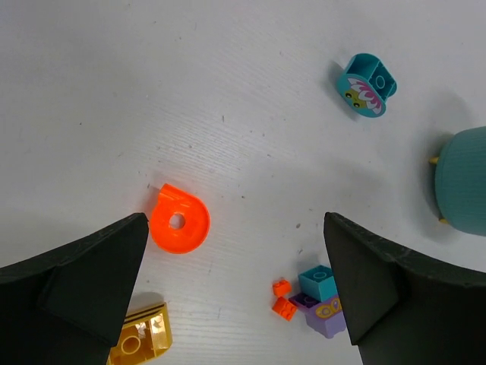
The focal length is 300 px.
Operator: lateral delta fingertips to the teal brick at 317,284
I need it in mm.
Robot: right 74 millimetres
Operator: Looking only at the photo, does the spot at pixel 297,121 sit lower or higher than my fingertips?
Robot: higher
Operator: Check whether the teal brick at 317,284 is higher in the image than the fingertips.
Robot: no
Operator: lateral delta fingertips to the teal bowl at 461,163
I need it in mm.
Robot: right 272 millimetres
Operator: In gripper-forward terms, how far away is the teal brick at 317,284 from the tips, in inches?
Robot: 0.9 inches
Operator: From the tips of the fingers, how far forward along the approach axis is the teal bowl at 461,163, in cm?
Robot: 16.6 centimetres
